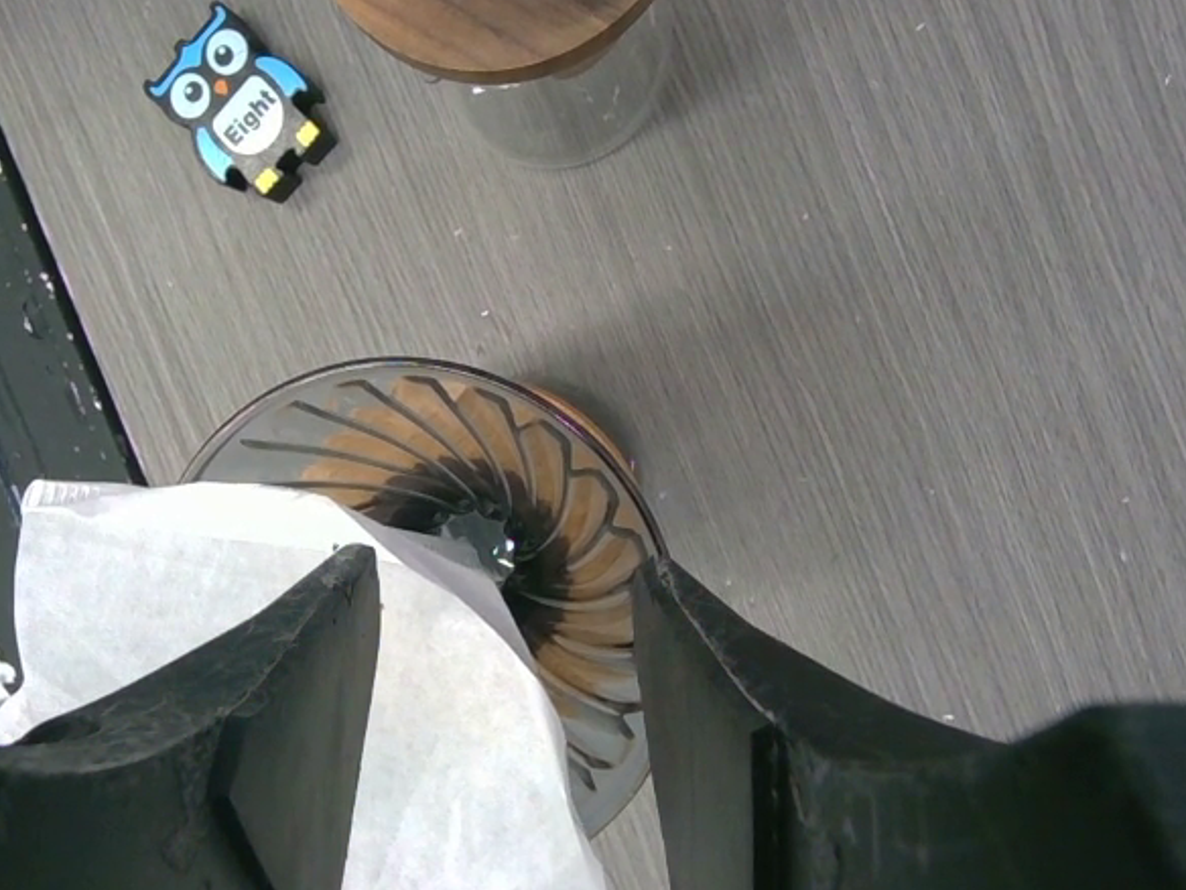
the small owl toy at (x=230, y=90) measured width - 0.067m
